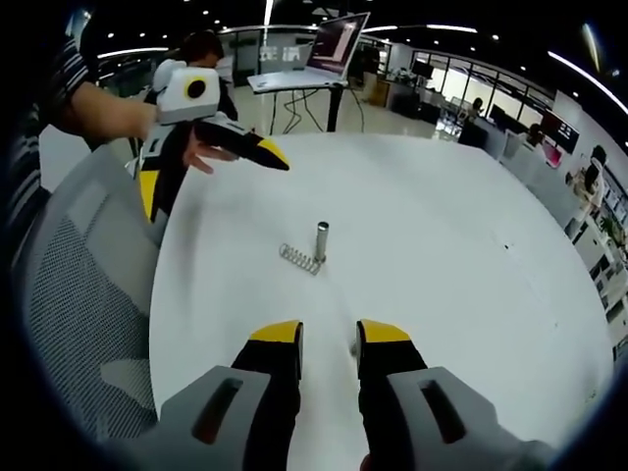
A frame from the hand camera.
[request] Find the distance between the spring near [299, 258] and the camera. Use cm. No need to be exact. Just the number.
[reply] 25
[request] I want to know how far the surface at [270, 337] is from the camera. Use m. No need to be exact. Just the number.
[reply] 0.09
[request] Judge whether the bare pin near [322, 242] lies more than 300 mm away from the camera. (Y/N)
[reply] N
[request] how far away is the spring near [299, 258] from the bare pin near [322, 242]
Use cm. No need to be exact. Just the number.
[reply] 4
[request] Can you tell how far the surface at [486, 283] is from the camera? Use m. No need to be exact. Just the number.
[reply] 0.24
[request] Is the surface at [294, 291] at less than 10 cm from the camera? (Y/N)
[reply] N
